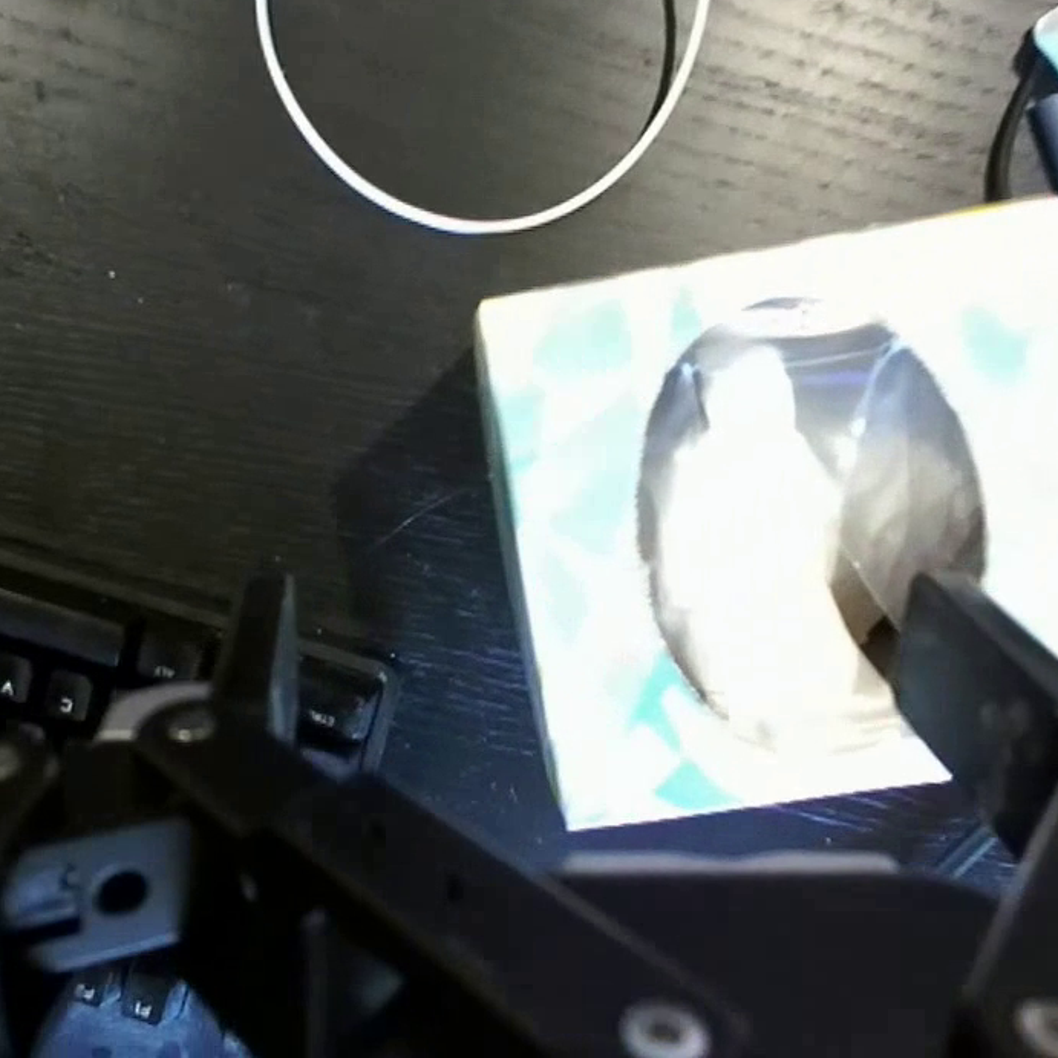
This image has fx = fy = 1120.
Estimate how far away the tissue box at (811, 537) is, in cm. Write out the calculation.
True size ≈ 10.9 cm
Edge pixels: (766, 250), (852, 790)
Apparent size = √((852 − 766)² + (790 − 250)²) = 547 px
Distance from the camera = focal length × true size ÷ apparent size = 1120 × 10.9 ÷ 547 = 22.3 cm
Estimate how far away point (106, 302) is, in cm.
36.1
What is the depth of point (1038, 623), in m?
0.220
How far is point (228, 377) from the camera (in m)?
0.361
